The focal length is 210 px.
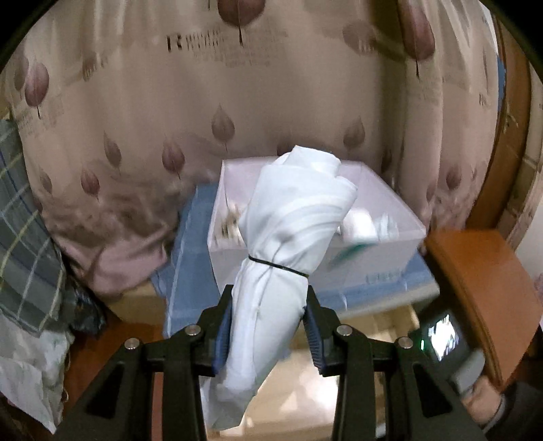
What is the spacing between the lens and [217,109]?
0.371 meters

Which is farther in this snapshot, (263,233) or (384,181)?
(384,181)

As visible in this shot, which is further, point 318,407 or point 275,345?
point 318,407

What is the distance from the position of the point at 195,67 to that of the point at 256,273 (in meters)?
0.415

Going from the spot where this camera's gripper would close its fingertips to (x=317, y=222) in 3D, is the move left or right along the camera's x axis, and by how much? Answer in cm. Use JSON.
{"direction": "right", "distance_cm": 2.6}

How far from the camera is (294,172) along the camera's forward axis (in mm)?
115

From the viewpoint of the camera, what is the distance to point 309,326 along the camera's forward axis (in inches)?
3.71

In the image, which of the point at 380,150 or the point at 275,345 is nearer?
the point at 275,345

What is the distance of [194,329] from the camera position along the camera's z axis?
0.250ft

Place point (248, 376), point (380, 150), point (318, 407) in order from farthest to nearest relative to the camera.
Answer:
point (380, 150) > point (318, 407) > point (248, 376)

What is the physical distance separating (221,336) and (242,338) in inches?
0.43

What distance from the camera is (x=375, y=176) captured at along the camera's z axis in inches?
14.32

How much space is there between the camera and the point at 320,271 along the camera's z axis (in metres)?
0.263

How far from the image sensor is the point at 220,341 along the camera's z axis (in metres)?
0.075

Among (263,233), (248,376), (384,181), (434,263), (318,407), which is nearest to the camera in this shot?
(248,376)

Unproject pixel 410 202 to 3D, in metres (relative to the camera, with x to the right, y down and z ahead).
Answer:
(0.358, -0.080, 0.436)

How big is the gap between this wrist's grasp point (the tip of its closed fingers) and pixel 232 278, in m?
0.130

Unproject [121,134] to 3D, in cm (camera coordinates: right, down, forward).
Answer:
(-33.2, -22.5, 34.7)

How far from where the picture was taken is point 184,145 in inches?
17.37

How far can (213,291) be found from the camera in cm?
29.7

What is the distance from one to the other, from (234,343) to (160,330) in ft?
2.520

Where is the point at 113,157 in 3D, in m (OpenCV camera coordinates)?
(-0.371, -0.184, 0.375)

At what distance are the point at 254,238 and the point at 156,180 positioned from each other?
477 millimetres

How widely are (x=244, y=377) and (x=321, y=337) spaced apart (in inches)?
1.54

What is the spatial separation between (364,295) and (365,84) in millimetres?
411

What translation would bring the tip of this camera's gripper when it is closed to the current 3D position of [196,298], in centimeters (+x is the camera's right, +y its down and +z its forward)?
(-10.6, 6.0, 15.5)

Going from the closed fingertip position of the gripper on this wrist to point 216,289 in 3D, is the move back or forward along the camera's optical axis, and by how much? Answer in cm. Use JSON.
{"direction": "forward", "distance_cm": 17.0}
